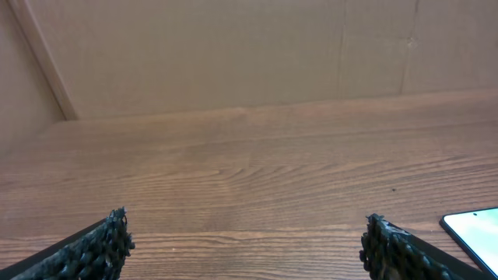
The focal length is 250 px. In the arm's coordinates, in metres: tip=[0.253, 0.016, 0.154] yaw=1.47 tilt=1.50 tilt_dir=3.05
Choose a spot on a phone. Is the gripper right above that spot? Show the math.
Phone: pixel (471, 226)
Going straight down, the gripper lands: below the picture
Offset right in the picture ≈ 0.220 m
Offset up in the picture ≈ 0.117 m
Picture right, in the arm's axes = (cos(yaw), sin(yaw)) = (cos(1.47), sin(1.47)) = (0.101, 0.995)
Picture up, in the arm's axes = (-sin(yaw), cos(yaw)) = (-0.995, 0.101)
Move = offset right × picture right + offset up × picture up = 0.220 × (0.101, 0.995) + 0.117 × (-0.995, 0.101) = (-0.094, 0.231) m
New position = tip + move = (0.253, 0.016) + (-0.094, 0.231) = (0.159, 0.247) m
Length of the move = √((-0.094)² + 0.231²) = 0.249 m
Lined up (within 0.02 m)? 0.249 ≥ 0.02, so no
